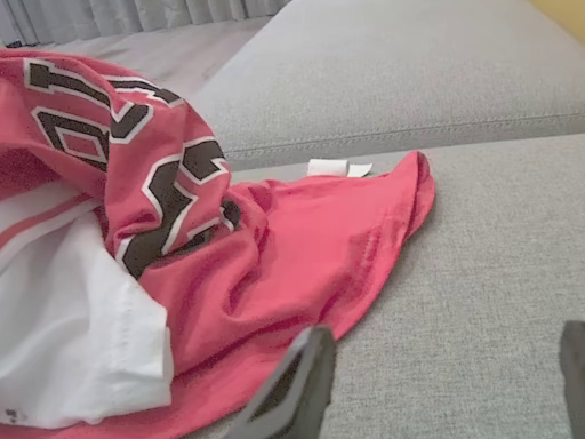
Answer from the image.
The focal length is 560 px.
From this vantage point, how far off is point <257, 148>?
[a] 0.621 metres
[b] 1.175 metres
a
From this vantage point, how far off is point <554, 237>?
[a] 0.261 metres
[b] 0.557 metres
a
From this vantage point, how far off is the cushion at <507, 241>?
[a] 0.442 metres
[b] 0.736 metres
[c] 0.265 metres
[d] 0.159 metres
c
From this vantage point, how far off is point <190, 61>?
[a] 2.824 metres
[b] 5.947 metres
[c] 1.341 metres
a
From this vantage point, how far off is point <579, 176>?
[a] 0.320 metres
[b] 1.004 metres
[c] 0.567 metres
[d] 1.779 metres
a
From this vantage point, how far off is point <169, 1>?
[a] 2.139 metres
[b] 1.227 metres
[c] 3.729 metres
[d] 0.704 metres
c
